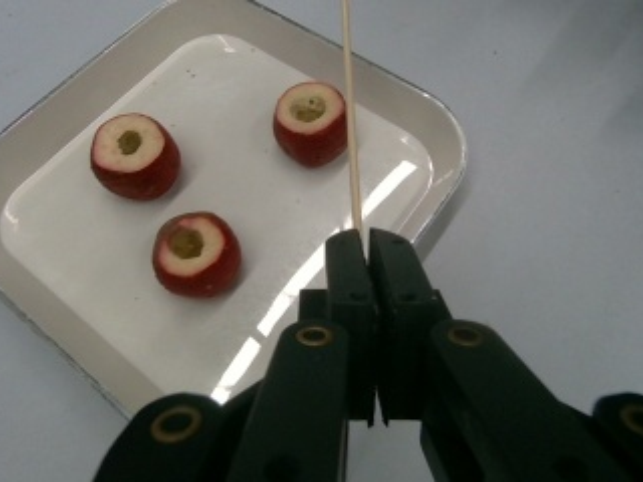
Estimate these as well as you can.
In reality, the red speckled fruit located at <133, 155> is 1.2 inches wide.
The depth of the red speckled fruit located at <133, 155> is 6.1 inches.
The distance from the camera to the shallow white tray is 6.5 inches.
